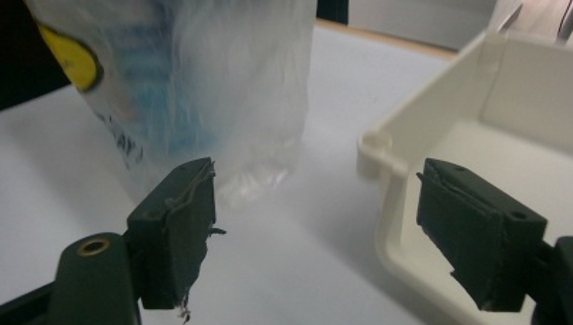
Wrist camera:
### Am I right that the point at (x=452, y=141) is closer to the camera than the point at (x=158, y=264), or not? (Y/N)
N

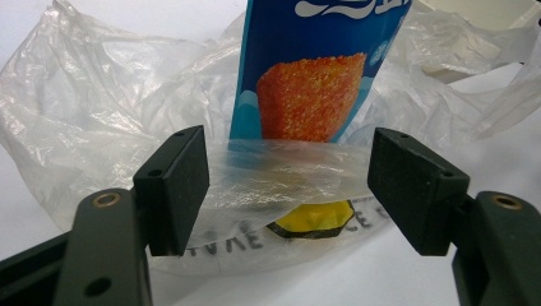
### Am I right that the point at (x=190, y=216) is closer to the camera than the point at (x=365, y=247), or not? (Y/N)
Y

